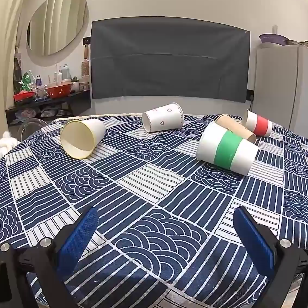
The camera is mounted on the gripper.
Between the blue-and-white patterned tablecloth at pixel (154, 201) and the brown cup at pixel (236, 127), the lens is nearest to the blue-and-white patterned tablecloth.
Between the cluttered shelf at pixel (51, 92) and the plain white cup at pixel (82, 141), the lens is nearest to the plain white cup.
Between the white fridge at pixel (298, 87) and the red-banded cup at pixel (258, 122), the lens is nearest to the red-banded cup.
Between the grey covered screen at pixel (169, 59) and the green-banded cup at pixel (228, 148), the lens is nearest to the green-banded cup.
